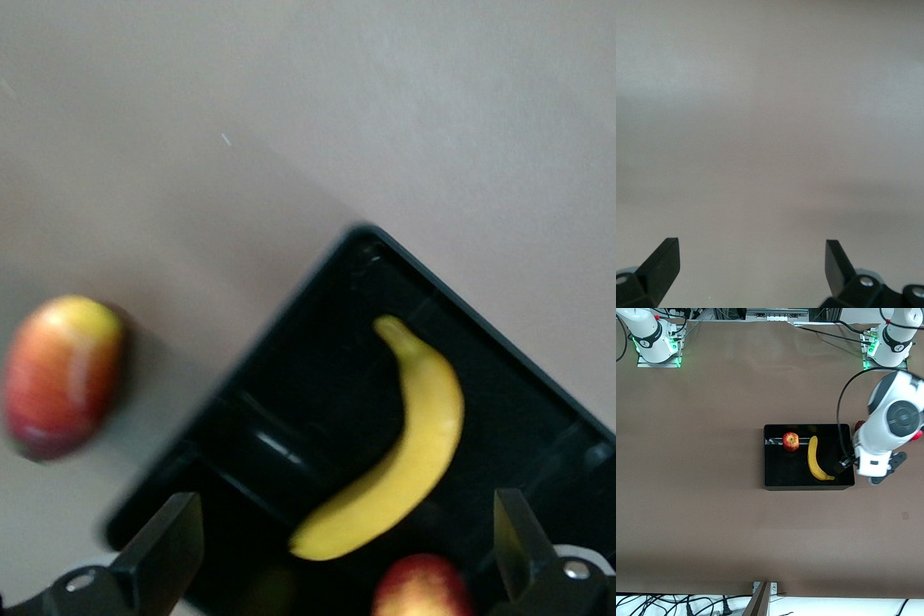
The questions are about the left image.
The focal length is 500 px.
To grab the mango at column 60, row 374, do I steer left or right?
left
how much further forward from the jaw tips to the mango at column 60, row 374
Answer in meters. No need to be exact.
0.16
